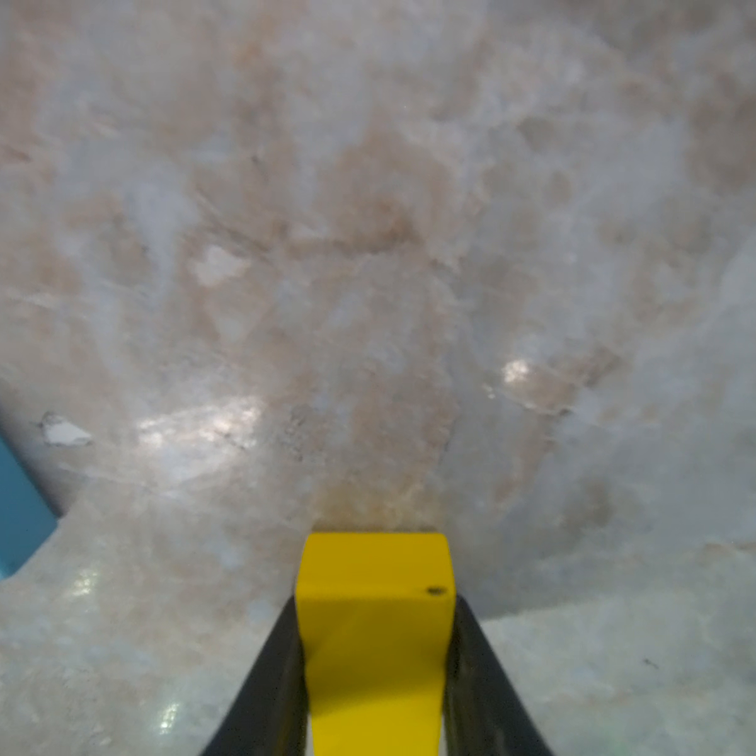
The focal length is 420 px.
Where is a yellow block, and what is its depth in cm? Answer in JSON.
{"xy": [377, 581], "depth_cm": 7.7}
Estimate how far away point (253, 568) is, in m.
0.094
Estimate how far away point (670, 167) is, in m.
0.062
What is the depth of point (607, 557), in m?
0.094
